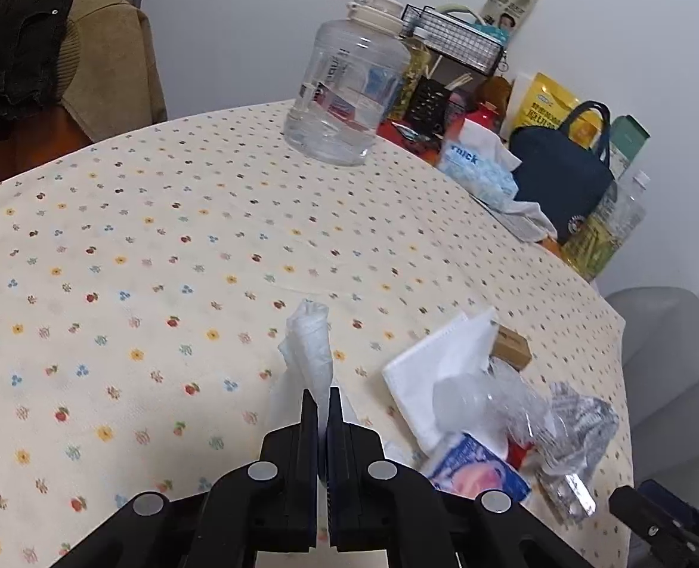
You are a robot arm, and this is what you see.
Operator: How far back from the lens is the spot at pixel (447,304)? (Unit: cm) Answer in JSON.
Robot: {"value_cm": 32.0}
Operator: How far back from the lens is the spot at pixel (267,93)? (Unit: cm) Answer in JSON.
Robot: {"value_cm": 110.4}
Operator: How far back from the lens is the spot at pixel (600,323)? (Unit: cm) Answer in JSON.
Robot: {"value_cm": 47.4}
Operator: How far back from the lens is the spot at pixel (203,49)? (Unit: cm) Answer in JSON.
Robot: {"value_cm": 110.1}
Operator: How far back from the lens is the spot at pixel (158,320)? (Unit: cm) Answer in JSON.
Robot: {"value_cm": 19.4}
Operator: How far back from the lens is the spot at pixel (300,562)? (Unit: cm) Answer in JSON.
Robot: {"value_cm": 13.2}
